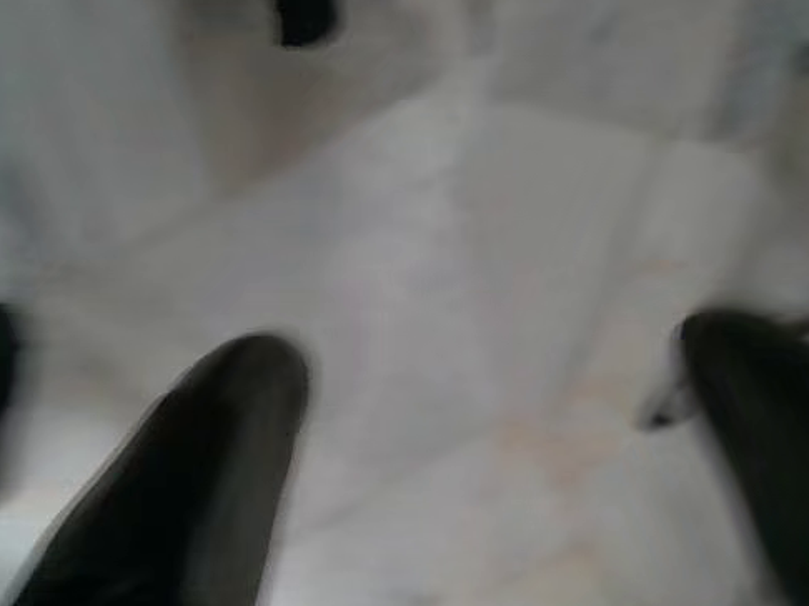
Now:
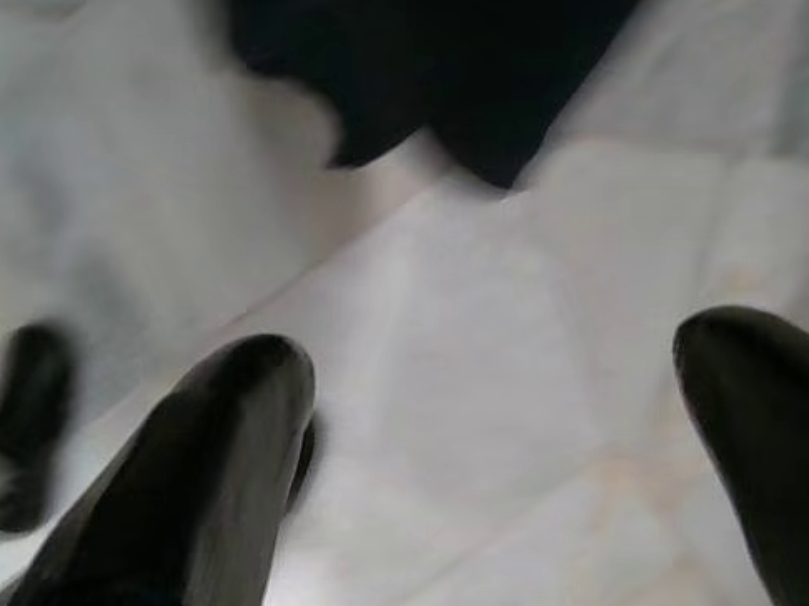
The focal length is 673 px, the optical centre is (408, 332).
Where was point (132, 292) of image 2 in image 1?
[35, 203]
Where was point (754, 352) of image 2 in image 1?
on the gripper
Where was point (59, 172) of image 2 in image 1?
out of view
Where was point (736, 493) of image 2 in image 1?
on the gripper
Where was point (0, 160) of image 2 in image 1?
out of view
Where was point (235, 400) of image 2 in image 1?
on the gripper
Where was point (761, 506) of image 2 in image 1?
on the gripper
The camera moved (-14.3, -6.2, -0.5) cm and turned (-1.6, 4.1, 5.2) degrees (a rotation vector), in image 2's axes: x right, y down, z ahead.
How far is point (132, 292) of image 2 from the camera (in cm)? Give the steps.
Same point in image 1: (35, 203)
Lens distortion: small
Without the rotation = (35, 203) rotated by (1.6, -4.1, -5.2) degrees = (-45, 216)
Parallax in x = -45 − 132 = -177 px
Pixels from centre = -45 − 408 = -453 px
Depth = (focal length × move right − pixels from centre × move ahead) ÷ parallax = (673 × (-14.3) − (-453) × (-0.5)) ÷ (-177) = (-9623.9 − 226.5) ÷ (-177) = -9850.4 ÷ (-177) = 55.7 cm
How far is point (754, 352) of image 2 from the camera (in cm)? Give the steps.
Same point in image 1: it moves with the camera, so can't triangulate
Depth by eye ≈ 8.5 cm
